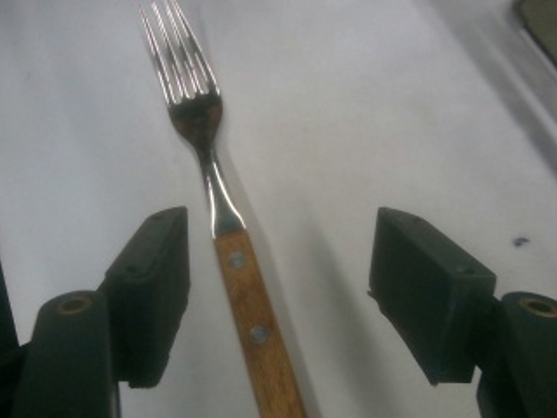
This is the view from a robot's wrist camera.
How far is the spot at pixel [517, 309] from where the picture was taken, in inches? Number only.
3

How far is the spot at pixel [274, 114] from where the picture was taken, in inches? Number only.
6

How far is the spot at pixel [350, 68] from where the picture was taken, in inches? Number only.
6

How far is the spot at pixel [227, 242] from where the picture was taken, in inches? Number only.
5

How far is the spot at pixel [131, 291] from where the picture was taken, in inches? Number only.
3

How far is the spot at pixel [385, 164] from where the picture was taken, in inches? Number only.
6

